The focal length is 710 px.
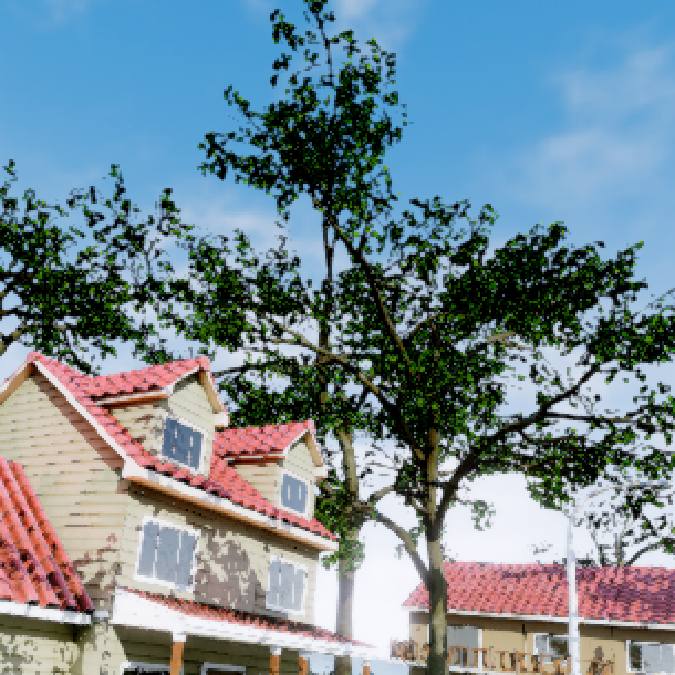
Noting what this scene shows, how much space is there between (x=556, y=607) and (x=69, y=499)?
96.5ft

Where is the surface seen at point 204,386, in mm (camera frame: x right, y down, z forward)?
(-3324, 1286, 16935)

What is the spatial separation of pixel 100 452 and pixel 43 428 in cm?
240

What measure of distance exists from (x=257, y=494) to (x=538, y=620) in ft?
78.2

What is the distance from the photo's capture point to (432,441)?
1097 inches

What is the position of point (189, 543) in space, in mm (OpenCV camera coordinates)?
(-3468, 4835, 15605)

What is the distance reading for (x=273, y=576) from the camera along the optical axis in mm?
18361

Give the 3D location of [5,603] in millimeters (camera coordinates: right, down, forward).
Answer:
(-5963, 4820, 11446)

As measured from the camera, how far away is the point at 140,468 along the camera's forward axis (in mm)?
13886

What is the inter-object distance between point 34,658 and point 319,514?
12.3m

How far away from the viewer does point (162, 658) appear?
14132 millimetres

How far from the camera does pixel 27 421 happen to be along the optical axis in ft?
54.9

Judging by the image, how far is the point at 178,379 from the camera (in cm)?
1576

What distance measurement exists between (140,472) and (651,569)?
3451 centimetres

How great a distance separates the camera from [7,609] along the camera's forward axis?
11.5m

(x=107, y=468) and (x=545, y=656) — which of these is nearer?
(x=107, y=468)

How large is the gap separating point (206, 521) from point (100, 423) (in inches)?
138

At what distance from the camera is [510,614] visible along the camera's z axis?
36.9 metres

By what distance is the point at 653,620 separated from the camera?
3413 cm
